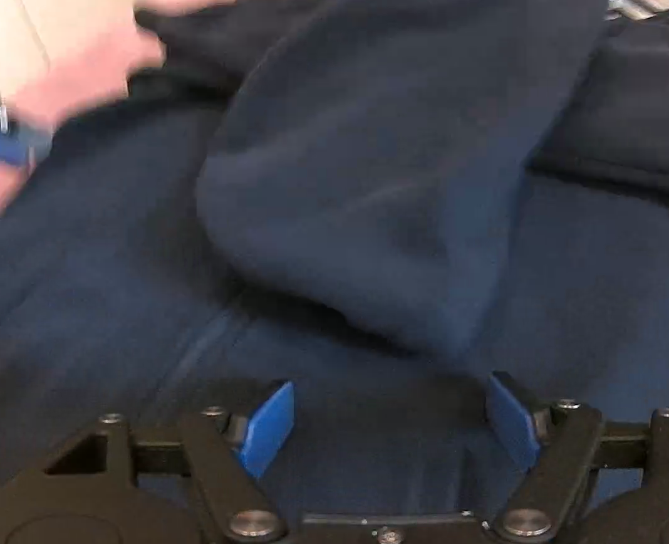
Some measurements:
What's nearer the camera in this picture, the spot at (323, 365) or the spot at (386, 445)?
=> The spot at (386, 445)
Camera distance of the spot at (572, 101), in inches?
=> Approx. 8.0 in
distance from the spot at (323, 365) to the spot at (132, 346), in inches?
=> Approx. 3.8 in
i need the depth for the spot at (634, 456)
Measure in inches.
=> Approx. 3.0 in
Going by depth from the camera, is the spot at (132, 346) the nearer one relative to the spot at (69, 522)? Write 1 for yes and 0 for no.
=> 0
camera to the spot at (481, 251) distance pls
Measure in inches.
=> Approx. 6.6 in
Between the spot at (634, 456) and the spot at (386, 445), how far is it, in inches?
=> Approx. 3.5 in
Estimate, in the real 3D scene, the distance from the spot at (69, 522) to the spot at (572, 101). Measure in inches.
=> Approx. 9.9 in
